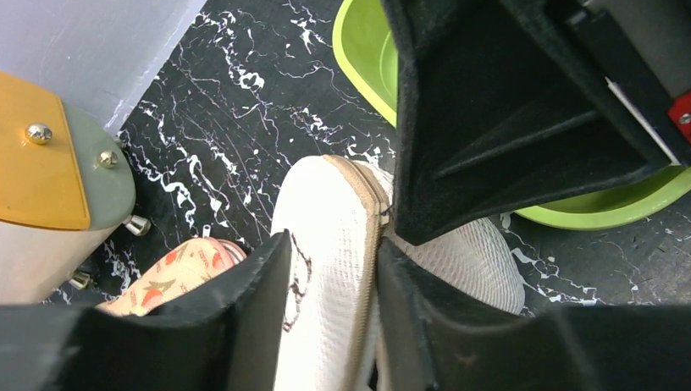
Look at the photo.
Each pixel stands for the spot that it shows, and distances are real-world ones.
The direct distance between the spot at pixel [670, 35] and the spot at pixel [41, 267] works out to 50.3 cm.
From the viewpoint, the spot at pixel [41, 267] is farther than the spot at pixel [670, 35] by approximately 31.3 cm.
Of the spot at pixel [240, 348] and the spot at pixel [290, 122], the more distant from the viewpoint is the spot at pixel [290, 122].
